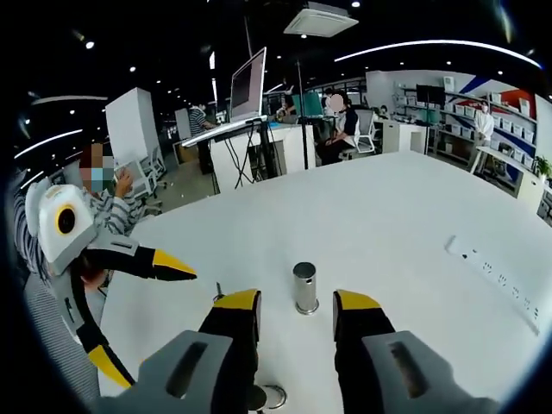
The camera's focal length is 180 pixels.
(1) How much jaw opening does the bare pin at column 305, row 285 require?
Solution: 1.9 centimetres.
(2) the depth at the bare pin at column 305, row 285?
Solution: 14.4 centimetres.
